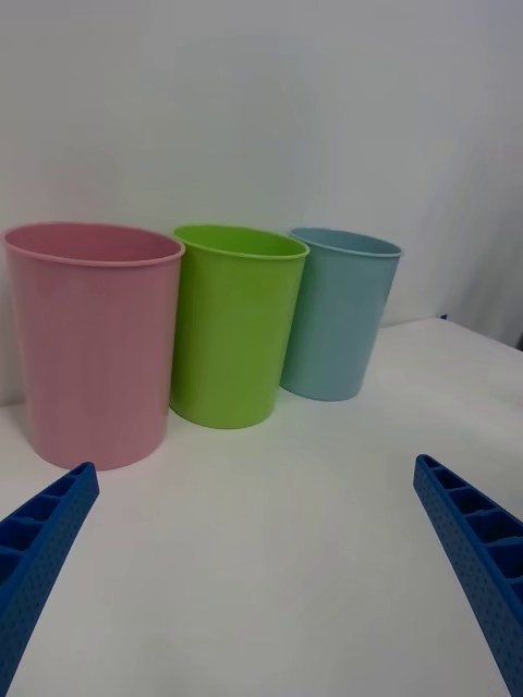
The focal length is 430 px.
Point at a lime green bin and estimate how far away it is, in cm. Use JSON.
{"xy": [236, 303], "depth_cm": 46.6}
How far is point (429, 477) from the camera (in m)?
0.142
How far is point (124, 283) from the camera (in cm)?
36.6
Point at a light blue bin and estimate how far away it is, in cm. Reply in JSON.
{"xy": [343, 291], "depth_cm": 55.9}
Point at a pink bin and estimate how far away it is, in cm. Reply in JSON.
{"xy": [95, 330], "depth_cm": 37.5}
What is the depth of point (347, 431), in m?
0.565
